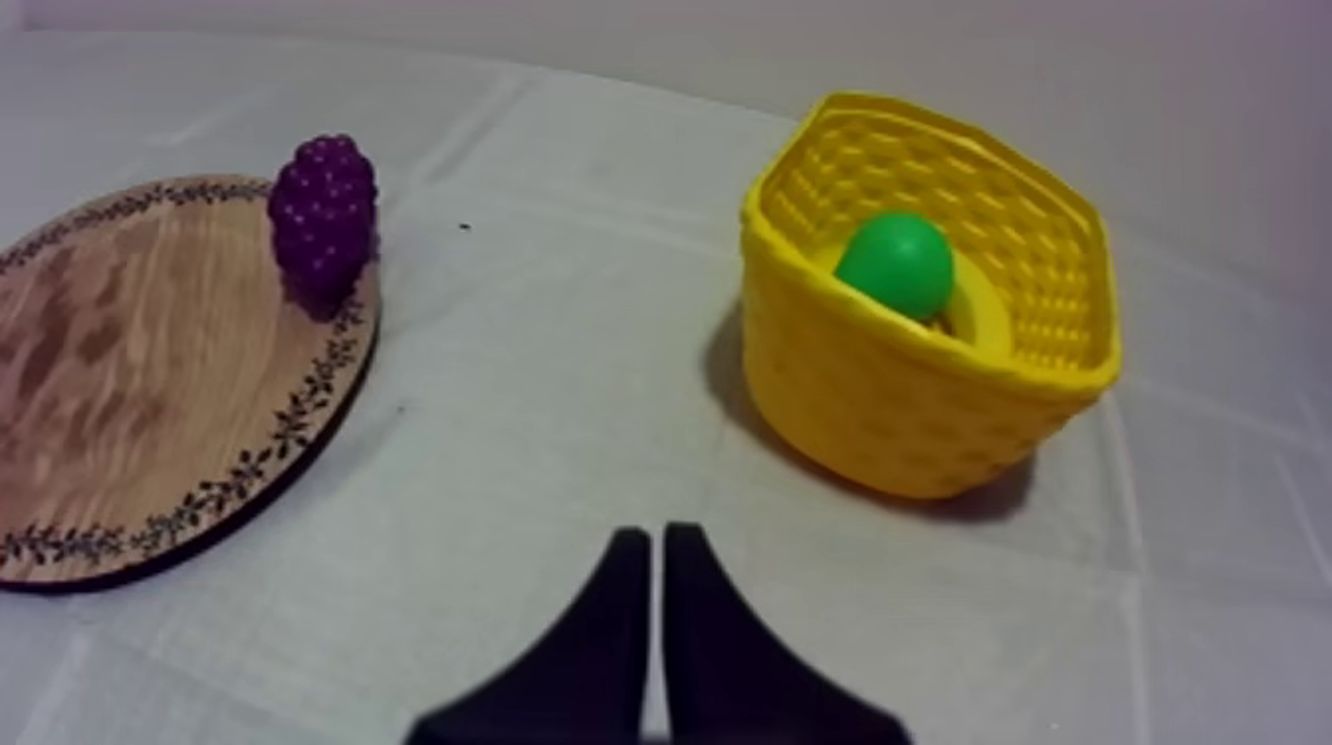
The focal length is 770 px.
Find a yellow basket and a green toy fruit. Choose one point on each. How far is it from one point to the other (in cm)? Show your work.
Yellow basket: pixel (918, 409), depth ≈ 29.6 cm
Green toy fruit: pixel (894, 264), depth ≈ 40.2 cm
Difference in the image plane ≈ 7.6 cm
Depth difference = 40.2 − 29.6 = 10.6 cm
Total distance = √(difference in the image plane² + depth difference²) = √(7.6² + 10.6²) = 13.0 cm
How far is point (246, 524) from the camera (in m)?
0.28
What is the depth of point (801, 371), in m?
0.32
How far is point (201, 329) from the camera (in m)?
0.34
